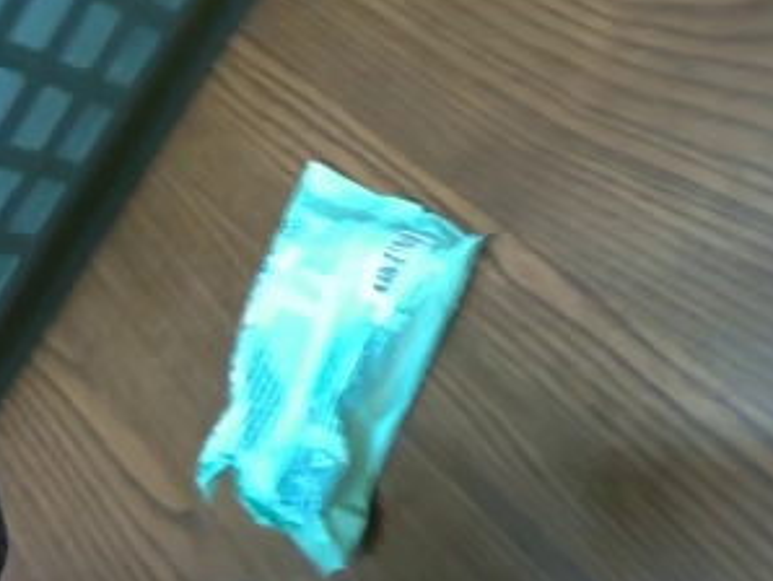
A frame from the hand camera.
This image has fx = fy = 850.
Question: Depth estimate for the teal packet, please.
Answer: Roughly 11.3 in.

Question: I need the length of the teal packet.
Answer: Somewhere around 4.8 in.

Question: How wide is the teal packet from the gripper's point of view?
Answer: Looks like 2.5 in.

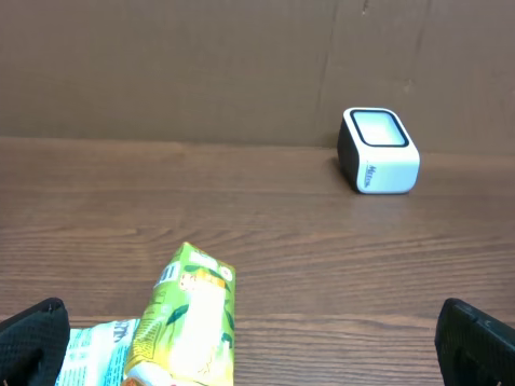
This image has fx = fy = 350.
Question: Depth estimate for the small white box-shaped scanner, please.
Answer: Roughly 19.0 in.

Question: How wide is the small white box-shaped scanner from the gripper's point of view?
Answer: Looks like 4.3 in.

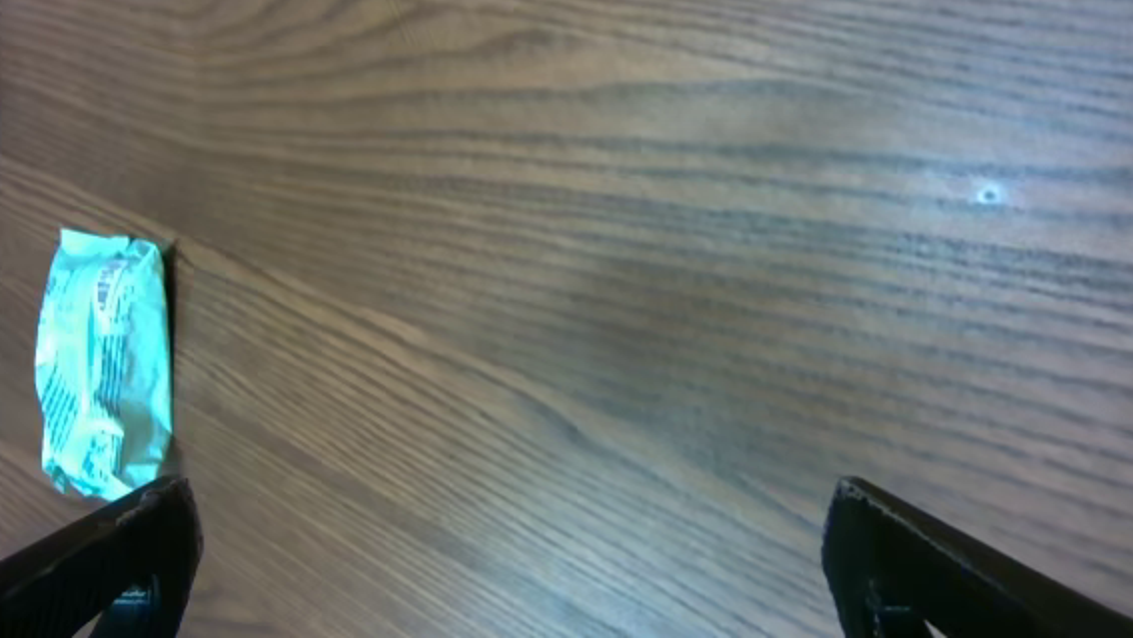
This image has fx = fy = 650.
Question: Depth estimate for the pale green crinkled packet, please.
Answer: Roughly 11.5 in.

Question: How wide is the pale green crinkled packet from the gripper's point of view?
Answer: Looks like 2.5 in.

